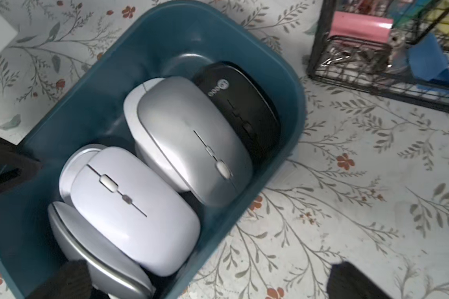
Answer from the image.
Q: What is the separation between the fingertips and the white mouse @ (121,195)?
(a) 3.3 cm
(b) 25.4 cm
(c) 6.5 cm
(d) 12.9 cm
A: d
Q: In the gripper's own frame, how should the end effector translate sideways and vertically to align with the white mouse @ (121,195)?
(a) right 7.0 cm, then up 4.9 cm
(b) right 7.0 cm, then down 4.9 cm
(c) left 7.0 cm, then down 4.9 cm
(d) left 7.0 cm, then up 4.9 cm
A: c
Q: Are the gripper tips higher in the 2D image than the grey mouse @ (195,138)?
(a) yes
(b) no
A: b
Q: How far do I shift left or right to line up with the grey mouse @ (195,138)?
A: left 1.4 cm
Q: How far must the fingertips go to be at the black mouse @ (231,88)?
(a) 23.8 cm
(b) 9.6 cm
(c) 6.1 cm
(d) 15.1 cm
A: d
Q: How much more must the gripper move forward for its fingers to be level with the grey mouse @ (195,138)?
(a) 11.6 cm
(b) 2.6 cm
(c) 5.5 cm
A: a
